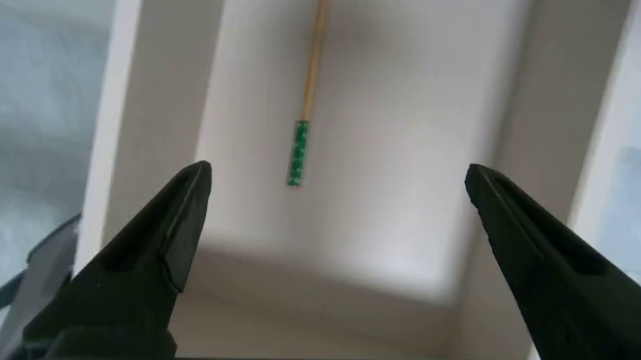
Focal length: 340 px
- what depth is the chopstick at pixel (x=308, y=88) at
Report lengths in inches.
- 14.4 in.
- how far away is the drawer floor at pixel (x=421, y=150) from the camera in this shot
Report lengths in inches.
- 14.3 in.
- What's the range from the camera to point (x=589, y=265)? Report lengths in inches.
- 3.1 in.
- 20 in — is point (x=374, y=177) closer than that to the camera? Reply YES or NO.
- YES.
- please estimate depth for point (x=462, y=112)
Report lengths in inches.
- 14.1 in.
